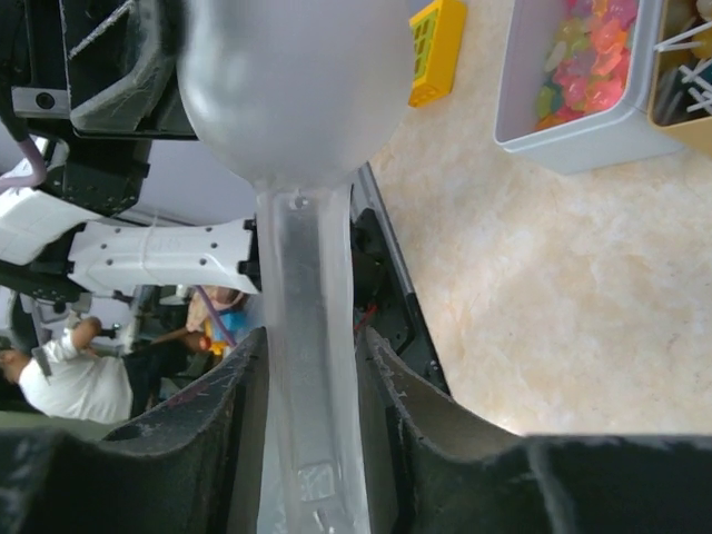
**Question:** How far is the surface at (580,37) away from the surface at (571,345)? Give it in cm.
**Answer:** 21.4 cm

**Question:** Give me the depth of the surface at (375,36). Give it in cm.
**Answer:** 11.0 cm

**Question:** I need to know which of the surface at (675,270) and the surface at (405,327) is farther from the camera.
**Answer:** The surface at (405,327)

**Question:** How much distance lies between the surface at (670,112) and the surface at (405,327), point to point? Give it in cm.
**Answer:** 28.2 cm

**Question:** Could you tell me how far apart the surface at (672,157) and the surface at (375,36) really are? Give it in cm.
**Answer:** 25.5 cm

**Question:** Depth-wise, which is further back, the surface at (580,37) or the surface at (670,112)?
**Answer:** The surface at (580,37)

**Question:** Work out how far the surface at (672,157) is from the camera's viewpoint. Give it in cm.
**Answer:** 29.0 cm

